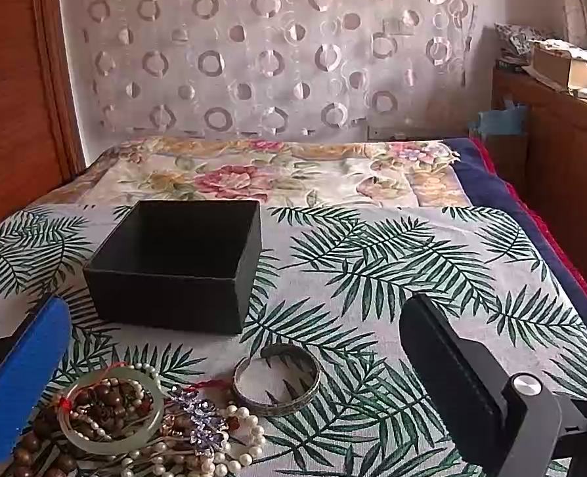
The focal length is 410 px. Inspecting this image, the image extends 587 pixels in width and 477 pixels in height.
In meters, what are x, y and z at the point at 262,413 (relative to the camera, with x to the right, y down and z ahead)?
(-0.017, 0.116, 0.250)

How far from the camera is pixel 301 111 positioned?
2172 millimetres

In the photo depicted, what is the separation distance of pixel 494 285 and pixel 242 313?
23.4 cm

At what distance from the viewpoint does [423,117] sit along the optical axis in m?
2.12

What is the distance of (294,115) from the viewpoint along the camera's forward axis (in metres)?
2.19

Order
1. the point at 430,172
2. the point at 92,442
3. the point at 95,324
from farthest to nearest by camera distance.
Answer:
the point at 430,172, the point at 95,324, the point at 92,442

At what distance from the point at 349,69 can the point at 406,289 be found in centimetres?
194.1

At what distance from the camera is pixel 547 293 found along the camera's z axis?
0.33 meters

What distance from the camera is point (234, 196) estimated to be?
118.6 cm

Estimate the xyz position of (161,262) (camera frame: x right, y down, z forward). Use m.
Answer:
(-0.135, 0.027, 0.405)

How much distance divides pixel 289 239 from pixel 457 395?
1.196ft

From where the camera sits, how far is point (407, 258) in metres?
0.40

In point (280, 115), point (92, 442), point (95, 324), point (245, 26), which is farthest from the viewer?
point (280, 115)

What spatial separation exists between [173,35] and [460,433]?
231.0cm

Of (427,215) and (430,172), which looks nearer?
(427,215)

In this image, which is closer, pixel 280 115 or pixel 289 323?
pixel 289 323

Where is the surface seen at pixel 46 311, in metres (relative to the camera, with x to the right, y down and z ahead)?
(-0.066, 0.022, 0.094)

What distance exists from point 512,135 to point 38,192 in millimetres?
2016

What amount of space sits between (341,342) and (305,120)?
2.02 metres

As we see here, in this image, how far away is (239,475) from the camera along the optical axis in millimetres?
213

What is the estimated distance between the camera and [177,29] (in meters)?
1.94

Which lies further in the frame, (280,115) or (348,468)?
(280,115)

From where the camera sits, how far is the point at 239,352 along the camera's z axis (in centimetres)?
30.4
